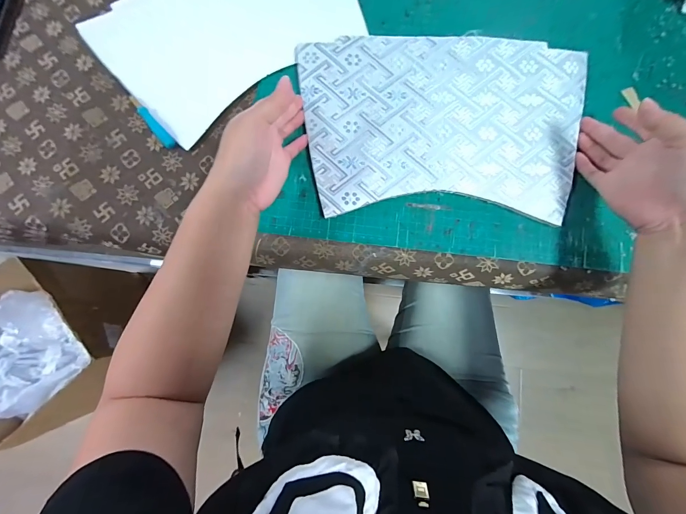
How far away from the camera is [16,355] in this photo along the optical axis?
29.33 inches

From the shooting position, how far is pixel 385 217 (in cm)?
35.7

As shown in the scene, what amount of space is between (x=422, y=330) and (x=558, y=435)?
3.250 ft

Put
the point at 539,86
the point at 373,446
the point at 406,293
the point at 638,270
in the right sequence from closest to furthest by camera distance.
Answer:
the point at 373,446, the point at 638,270, the point at 539,86, the point at 406,293

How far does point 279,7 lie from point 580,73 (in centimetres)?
38.3

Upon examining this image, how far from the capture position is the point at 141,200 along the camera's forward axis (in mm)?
362

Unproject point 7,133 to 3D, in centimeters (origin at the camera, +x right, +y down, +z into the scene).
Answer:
(-39.6, -14.6, 36.9)

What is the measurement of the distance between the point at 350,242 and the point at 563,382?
43.52 inches

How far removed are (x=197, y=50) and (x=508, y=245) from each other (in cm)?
45.4

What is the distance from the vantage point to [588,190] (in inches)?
13.75

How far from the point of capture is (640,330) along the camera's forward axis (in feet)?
0.928

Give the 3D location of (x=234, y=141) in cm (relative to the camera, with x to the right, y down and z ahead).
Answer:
(-8.9, -9.5, 25.7)

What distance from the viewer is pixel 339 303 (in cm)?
49.8

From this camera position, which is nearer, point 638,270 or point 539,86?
point 638,270

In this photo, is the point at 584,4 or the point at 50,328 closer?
the point at 584,4

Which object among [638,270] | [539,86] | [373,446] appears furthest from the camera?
[539,86]

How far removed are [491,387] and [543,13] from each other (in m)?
0.500

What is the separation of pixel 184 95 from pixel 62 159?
0.515 feet

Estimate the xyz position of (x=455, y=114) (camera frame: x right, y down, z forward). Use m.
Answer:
(0.131, -0.166, 0.363)

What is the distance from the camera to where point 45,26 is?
0.391 m

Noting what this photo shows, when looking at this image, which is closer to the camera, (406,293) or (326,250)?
(326,250)

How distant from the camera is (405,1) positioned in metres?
0.393

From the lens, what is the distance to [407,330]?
1.699 ft
